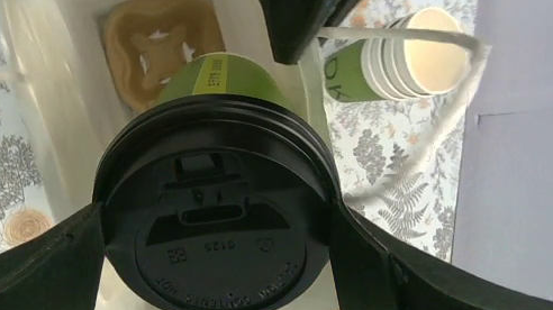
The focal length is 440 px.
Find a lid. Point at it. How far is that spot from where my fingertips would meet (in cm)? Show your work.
Where the fingertips would meet: at (218, 213), depth ≈ 14.9 cm
Lid: at (216, 185), depth ≈ 13.5 cm
Forward = object depth - fingertip depth = 13.5 - 14.9 = -1.4 cm
Right of the fingertips ≈ -0.1 cm
Down from the fingertips ≈ -1.0 cm
Straight-line distance = √(forward² + right² + down²) = √((-1.4)² + (-0.1)² + (-1.0)²) = 1.7 cm
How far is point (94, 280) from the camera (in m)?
0.129
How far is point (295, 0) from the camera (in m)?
0.187
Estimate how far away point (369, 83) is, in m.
0.483
